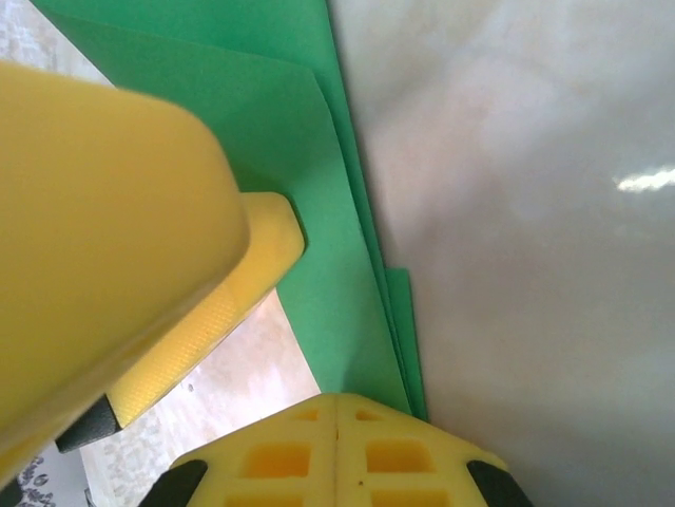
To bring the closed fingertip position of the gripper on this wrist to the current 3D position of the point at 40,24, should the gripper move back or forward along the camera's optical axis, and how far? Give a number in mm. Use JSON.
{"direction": "forward", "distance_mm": 152}

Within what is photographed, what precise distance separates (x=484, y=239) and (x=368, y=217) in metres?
0.02

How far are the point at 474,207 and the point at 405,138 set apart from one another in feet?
0.06

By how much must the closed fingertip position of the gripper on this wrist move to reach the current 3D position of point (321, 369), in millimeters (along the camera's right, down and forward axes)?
(-4, -10, 2)

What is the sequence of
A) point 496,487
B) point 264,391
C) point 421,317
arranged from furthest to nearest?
point 264,391 > point 421,317 > point 496,487

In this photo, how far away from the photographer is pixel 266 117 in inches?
3.06

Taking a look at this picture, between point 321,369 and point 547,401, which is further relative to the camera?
point 321,369

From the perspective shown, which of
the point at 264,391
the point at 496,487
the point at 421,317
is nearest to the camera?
the point at 496,487

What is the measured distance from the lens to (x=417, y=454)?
0.07 metres

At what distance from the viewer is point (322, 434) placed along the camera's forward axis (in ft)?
0.23

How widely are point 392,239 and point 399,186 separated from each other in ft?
0.03

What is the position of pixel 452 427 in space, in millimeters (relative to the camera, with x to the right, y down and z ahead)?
(21, 31, 76)

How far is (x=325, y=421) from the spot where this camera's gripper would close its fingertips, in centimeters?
1.8

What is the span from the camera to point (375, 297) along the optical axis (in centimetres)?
7.8

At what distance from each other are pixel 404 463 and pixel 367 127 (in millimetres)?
61

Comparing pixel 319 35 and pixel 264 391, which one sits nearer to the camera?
pixel 319 35

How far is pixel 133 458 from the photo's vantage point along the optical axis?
274 mm

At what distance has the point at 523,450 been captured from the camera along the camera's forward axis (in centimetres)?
6.7

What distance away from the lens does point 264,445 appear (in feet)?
0.23

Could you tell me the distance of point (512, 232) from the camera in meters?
0.06

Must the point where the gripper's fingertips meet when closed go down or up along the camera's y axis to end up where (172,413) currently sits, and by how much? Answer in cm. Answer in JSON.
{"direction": "down", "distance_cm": 3.8}

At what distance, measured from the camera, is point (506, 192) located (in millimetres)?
62

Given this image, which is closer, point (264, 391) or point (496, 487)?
point (496, 487)

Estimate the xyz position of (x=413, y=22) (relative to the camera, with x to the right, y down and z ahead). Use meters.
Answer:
(0.013, -0.039, 0.068)

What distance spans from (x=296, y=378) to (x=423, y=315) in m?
0.05

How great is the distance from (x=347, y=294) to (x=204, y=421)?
0.385ft

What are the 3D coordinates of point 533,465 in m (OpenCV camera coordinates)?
(0.031, 0.033, 0.066)
